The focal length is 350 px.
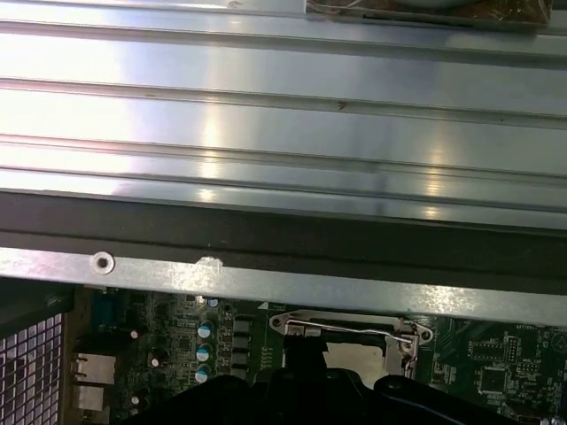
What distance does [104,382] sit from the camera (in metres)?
0.20

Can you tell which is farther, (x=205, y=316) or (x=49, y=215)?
(x=205, y=316)

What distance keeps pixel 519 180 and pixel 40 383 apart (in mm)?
319

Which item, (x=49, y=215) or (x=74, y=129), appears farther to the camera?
(x=74, y=129)

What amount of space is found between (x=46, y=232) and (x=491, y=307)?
95 mm

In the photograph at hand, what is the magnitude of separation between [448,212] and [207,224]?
0.22 meters

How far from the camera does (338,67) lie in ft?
0.80

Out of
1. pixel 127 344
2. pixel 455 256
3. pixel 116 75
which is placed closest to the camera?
pixel 455 256

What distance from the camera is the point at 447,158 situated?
0.24 m

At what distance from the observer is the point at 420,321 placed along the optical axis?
0.729ft

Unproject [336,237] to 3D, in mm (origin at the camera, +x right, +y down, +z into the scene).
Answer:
(11, 4, 72)

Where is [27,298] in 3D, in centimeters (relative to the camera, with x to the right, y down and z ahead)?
(-10.6, 3.4, 14.3)

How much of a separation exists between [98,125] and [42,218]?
200mm

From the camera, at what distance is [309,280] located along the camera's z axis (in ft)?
0.24

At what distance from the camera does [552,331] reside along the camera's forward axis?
0.720 ft

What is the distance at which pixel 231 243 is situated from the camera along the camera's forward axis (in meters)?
0.07

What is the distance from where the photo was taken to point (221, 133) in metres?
0.25
